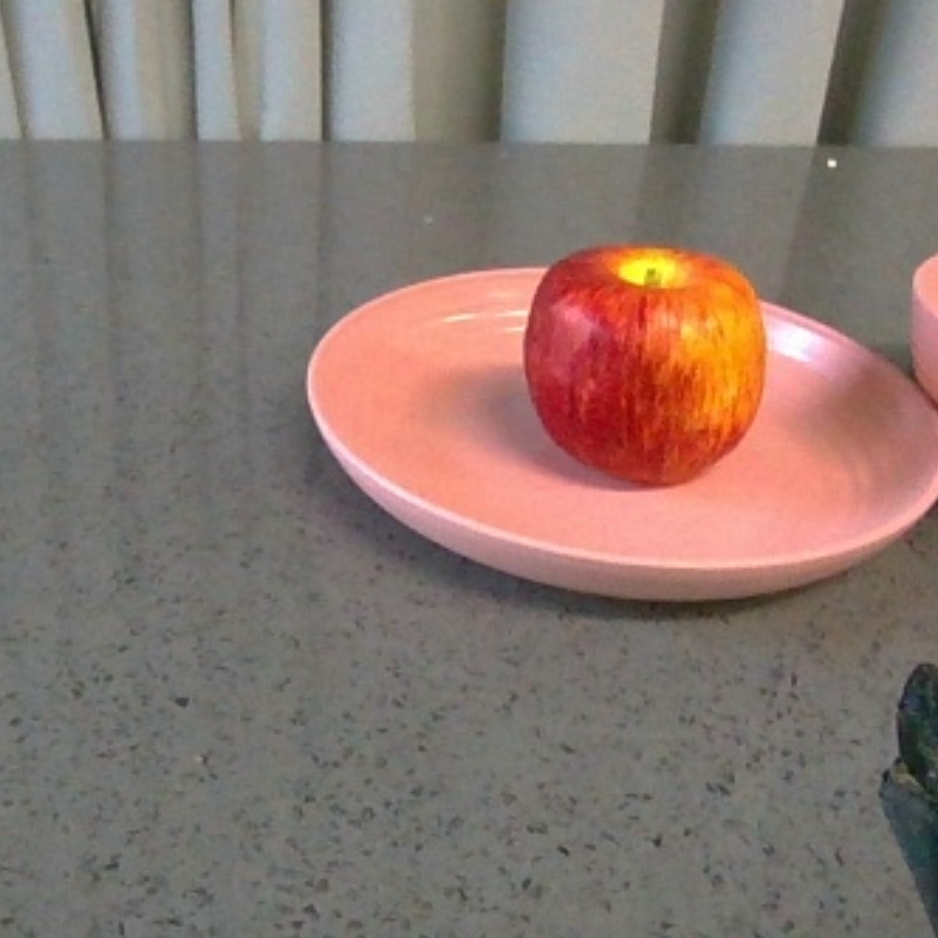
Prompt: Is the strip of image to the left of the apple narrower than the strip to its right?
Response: no

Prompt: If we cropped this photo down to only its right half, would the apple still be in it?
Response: yes

